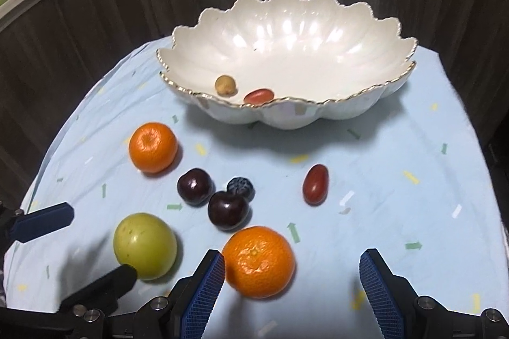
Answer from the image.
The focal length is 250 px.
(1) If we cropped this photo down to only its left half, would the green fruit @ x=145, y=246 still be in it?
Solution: yes
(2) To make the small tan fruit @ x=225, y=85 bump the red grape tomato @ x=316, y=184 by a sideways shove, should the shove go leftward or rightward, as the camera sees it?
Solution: rightward
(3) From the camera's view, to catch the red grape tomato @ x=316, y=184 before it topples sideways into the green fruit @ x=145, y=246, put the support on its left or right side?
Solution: left
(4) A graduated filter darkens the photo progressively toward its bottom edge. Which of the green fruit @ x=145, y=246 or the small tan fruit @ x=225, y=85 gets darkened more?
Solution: the green fruit
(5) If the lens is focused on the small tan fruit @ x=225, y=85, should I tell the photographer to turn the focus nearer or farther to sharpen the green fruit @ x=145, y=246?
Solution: nearer
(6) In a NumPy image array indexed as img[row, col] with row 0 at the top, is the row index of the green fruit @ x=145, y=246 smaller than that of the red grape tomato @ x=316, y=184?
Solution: no
